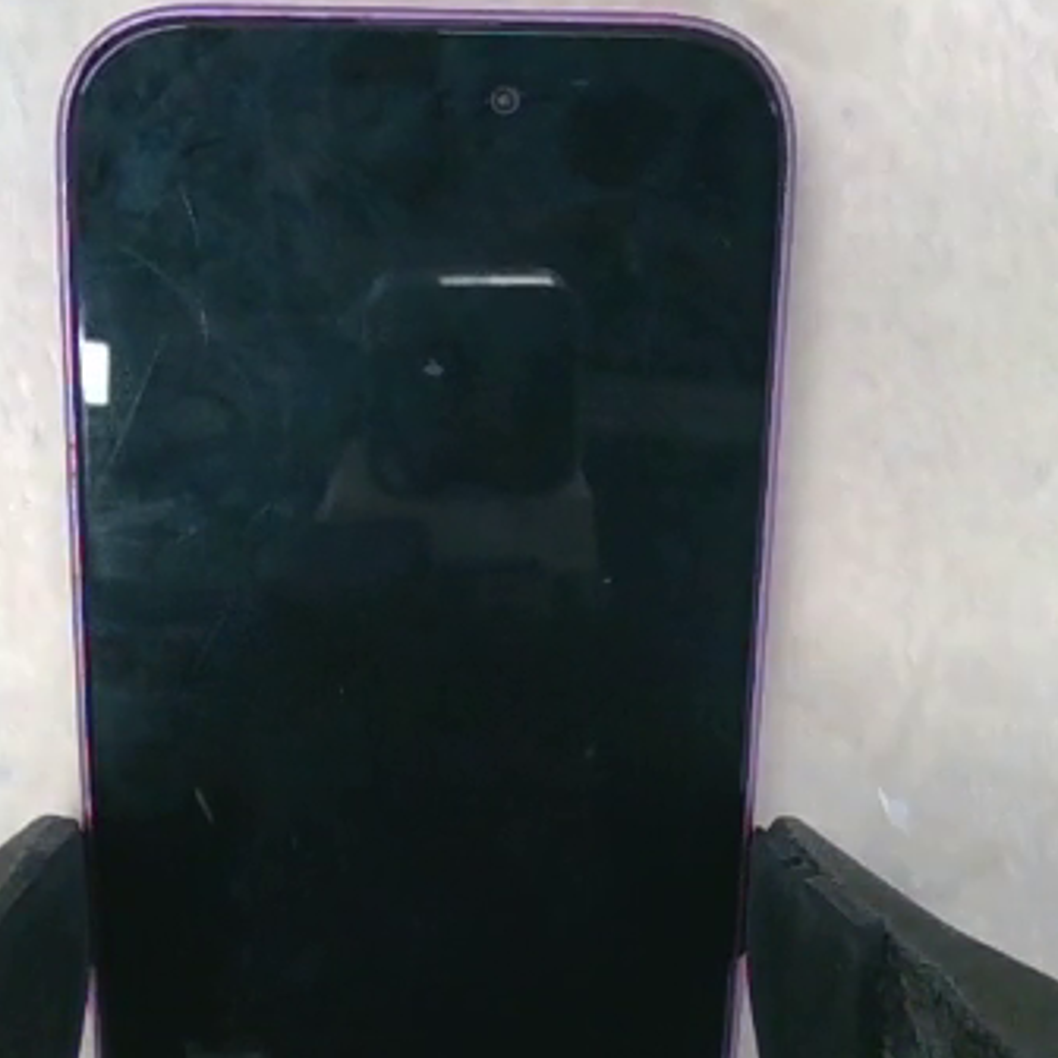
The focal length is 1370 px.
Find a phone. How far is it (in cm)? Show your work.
Location: (426, 215)
Opposite edges: (83, 686), (754, 686)
Size in the image = 754 − 83 = 671 px
Actual size ≈ 7.0 cm
Distance = focal length × actual size / size in the image = 1370 × 7.0 / 671 = 14.3 cm
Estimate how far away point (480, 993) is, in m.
0.149
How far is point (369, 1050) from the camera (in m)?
0.150
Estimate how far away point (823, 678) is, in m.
0.152
